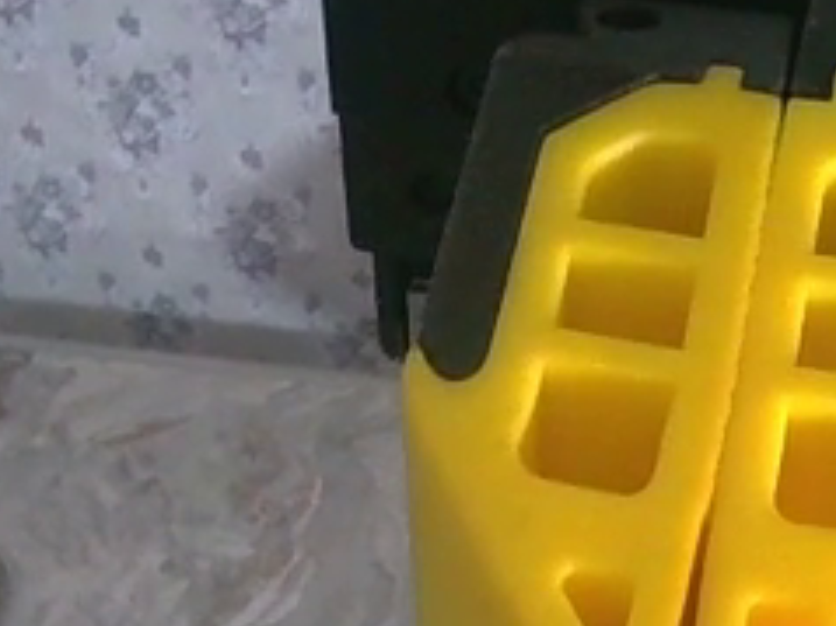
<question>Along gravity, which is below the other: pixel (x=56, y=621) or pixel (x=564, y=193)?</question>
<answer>pixel (x=56, y=621)</answer>
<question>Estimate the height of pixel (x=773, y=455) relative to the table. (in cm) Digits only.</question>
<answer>34.3</answer>
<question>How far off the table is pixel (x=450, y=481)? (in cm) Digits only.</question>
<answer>33.9</answer>
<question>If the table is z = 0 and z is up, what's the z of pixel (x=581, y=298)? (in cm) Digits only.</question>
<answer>34.6</answer>
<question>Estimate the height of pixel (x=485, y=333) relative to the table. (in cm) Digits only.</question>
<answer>34.5</answer>
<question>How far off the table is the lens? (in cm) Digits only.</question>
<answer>40.2</answer>
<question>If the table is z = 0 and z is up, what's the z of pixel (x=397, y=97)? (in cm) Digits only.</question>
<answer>34.2</answer>
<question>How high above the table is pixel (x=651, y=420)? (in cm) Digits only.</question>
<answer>34.2</answer>
